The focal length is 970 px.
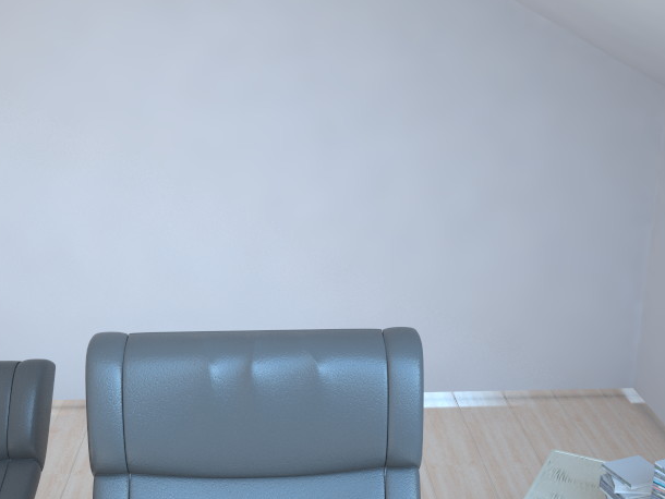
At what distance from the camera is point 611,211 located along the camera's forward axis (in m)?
4.52

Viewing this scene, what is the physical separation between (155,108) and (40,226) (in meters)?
0.75

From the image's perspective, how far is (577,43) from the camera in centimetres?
429

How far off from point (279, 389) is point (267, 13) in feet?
8.12

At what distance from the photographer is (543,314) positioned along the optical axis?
4639 millimetres

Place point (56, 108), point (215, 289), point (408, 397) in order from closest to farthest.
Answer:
point (408, 397), point (56, 108), point (215, 289)

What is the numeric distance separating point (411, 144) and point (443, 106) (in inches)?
8.5

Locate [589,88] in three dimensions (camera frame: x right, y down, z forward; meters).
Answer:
(1.14, -0.71, 4.35)

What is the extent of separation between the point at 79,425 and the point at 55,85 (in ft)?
5.06

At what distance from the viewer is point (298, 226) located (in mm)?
4434

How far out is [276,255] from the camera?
4.47m

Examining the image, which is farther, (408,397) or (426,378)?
(426,378)

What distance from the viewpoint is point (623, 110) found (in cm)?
439

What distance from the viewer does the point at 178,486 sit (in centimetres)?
208

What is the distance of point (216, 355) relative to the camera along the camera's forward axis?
2.07 metres

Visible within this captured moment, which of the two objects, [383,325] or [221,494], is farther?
[383,325]

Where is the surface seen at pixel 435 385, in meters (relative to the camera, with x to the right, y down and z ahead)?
(0.50, 0.66, 4.71)

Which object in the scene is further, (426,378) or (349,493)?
(426,378)

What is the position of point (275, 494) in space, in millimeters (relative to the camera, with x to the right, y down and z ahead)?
(-125, 535, 2095)

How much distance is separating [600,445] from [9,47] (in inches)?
122

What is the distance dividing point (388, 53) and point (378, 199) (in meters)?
0.65

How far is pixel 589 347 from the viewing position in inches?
185

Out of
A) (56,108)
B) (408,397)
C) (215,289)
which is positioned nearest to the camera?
(408,397)
